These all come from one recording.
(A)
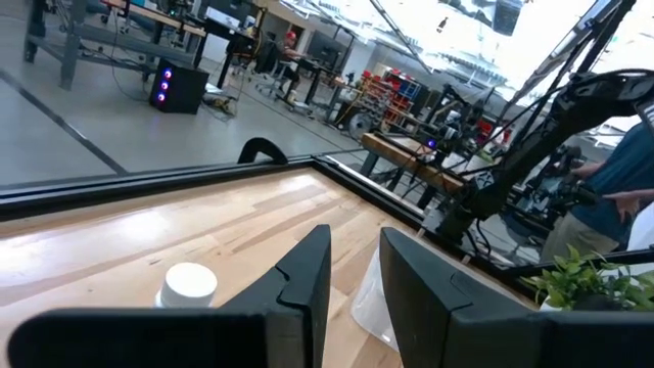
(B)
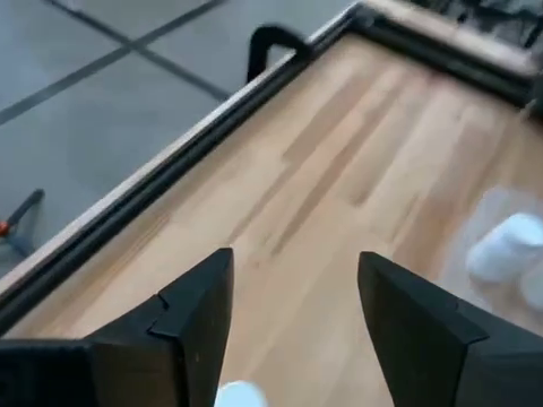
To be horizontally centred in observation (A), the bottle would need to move right.
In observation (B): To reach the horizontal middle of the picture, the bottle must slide left.
